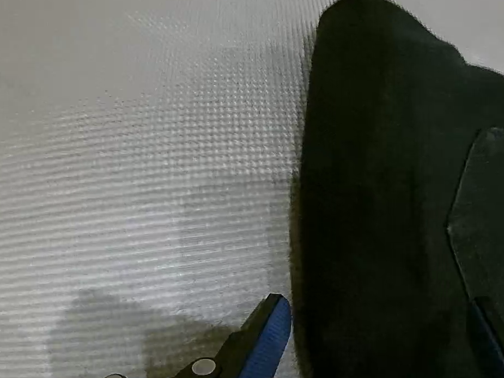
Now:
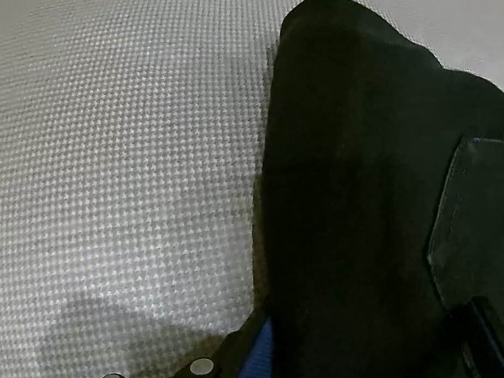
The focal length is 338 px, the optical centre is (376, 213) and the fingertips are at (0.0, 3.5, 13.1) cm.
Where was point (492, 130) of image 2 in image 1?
out of view
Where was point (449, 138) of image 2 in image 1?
[472, 128]
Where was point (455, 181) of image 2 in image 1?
[473, 170]
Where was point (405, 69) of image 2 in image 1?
[432, 64]
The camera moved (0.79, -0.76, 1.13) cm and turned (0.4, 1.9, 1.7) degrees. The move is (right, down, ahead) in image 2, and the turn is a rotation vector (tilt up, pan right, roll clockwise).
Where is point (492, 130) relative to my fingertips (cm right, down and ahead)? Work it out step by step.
Match in image 1: out of view, so can't triangulate
Estimated depth ≈ 15.8 cm
Right of the camera ≈ 5.8 cm
Down from the camera ≈ -4.1 cm
From the fingertips = (right, down, depth) - fingertips = (5.8, -4.1, 15.8) - (0.0, 3.5, 13.1) = (5.8, -7.6, 2.7) cm
Between the fingers? no
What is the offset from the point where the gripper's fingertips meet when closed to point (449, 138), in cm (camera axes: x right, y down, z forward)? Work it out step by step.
Match in image 1: (472, 128)
Lens distortion: small
Without the rotation = (472, 128) rotated by (-0.4, -1.9, -1.7) degrees = (457, 129)
Shift in y = 129 - 138 = -9 px, too small to triangulate
Estimated depth ≈ 14.3 cm
Right of the camera ≈ 3.2 cm
Down from the camera ≈ -3.3 cm
From the fingertips = (right, down, depth) - fingertips = (3.2, -3.3, 14.3) - (0.0, 3.5, 13.1) = (3.2, -6.8, 1.2) cm
Between the fingers? no
